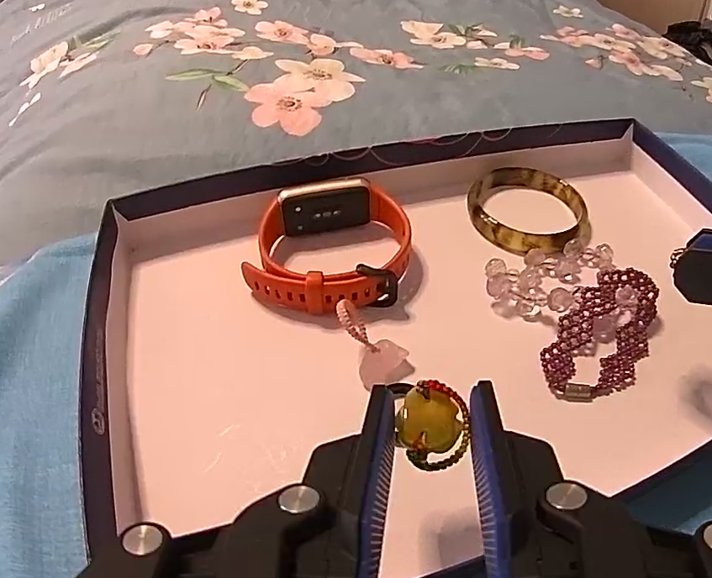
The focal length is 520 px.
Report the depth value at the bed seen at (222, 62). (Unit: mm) 488 mm
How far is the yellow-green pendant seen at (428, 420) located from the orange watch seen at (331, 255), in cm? 12.5 cm
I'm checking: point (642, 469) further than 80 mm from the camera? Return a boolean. True
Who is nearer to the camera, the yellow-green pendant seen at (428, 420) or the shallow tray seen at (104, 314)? The yellow-green pendant
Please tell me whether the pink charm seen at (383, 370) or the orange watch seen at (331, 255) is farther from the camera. The orange watch
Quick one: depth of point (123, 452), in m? 0.160 m
